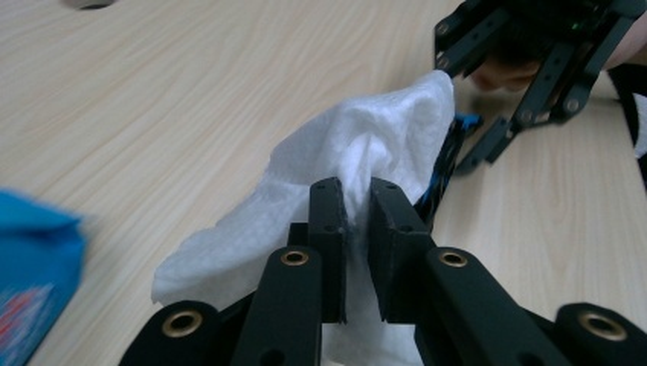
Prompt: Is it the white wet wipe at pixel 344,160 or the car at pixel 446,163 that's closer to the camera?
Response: The white wet wipe.

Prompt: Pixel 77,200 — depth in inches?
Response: 7.6 inches.

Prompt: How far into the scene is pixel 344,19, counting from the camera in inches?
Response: 13.7 inches.

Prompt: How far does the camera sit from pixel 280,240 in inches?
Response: 4.2 inches.

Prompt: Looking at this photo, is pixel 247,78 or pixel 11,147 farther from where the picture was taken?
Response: Pixel 247,78.

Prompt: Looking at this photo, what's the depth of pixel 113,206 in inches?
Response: 7.6 inches.

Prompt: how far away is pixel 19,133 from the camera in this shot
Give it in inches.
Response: 8.5 inches.

